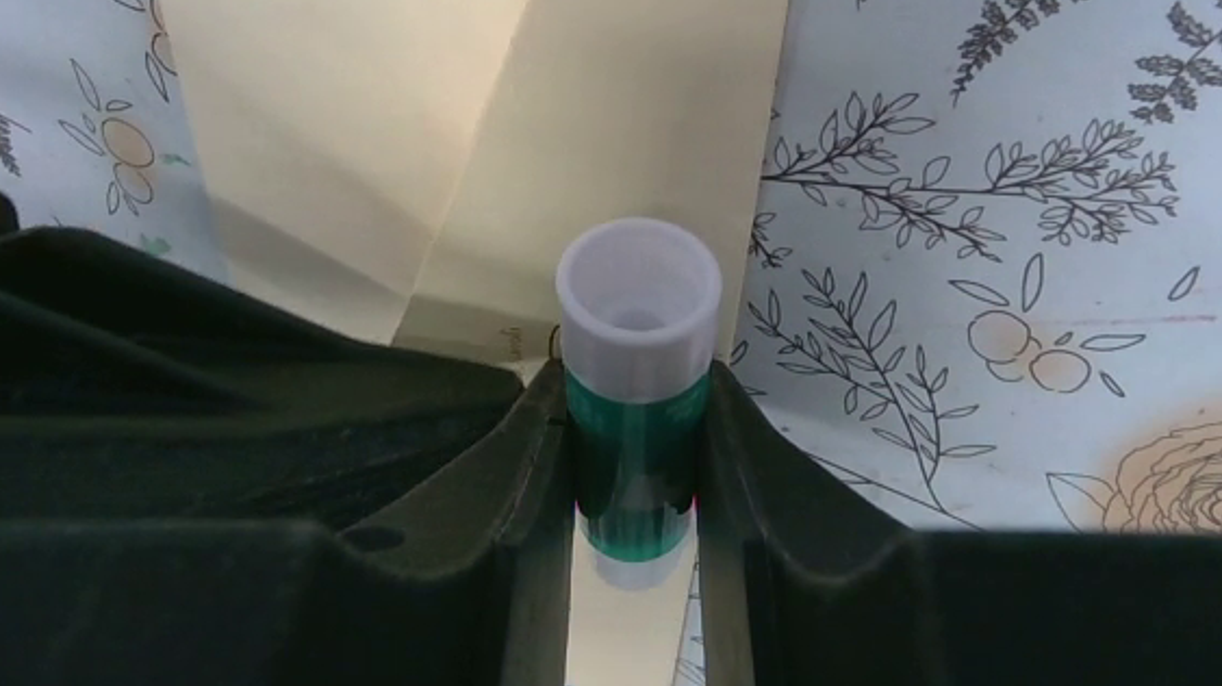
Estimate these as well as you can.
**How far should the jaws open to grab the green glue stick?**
1.8 cm

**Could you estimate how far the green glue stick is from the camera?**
10.4 cm

